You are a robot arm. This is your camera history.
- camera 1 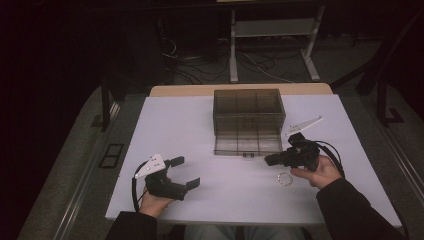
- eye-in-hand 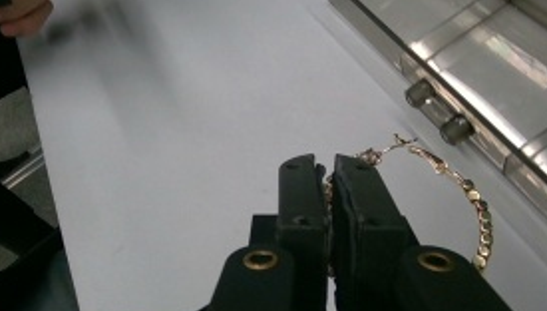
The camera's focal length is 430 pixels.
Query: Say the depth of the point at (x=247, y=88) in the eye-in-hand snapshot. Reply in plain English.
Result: The point at (x=247, y=88) in the eye-in-hand snapshot sits about 26.2 cm away.
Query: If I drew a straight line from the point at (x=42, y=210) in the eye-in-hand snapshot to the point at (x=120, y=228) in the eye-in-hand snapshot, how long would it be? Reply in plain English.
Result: Roughly 114.6 cm.
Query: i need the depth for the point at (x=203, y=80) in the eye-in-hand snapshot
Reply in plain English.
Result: The point at (x=203, y=80) in the eye-in-hand snapshot sits about 27.9 cm away.
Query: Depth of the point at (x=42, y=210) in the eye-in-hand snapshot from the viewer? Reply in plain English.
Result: The camera is 123.5 cm from the point at (x=42, y=210) in the eye-in-hand snapshot.
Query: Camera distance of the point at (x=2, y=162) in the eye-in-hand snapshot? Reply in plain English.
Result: 137.6 cm.
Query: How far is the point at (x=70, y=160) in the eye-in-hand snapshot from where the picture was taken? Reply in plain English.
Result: 28.8 cm or so.
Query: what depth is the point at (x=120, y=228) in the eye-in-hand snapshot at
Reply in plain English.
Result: The depth is 24.8 cm.
